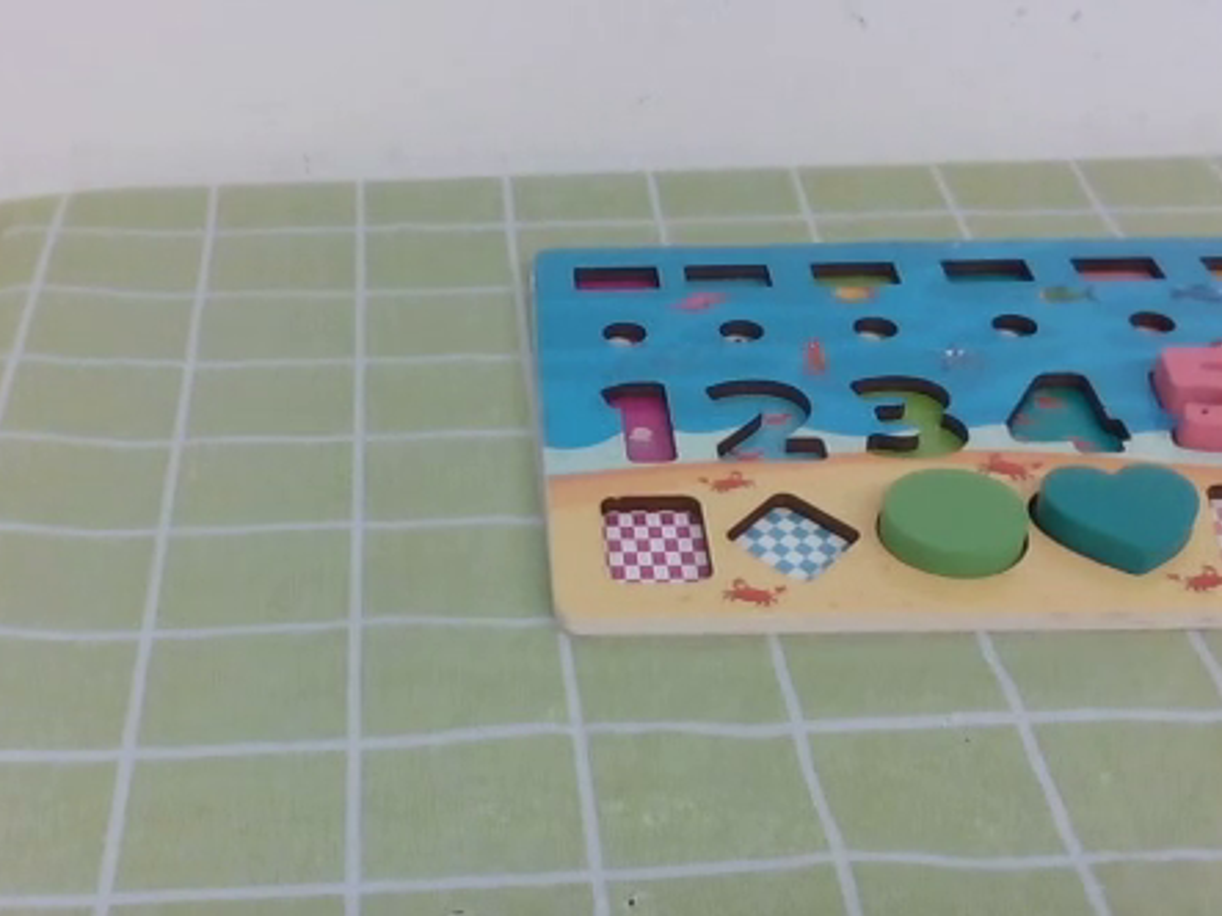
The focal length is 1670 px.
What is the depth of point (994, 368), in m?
0.45
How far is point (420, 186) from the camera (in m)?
0.55
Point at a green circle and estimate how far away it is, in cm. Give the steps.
Position in the image: (953, 520)
Endpoints: (878, 524), (1027, 524)
Span in the image = 1027 - 878 = 149 px
True span ≈ 3.3 cm
Distance = focal length × true span / span in the image = 1670 × 3.3 / 149 = 37.0 cm
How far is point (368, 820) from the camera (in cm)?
32.6
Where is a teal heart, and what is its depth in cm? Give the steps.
Position in the image: (1121, 514)
Endpoints: (1041, 485), (1190, 535)
Span in the image = √((1190 - 1041)² + (535 - 485)²) = 157 px
True span ≈ 3.5 cm
Distance = focal length × true span / span in the image = 1670 × 3.5 / 157 = 37.2 cm
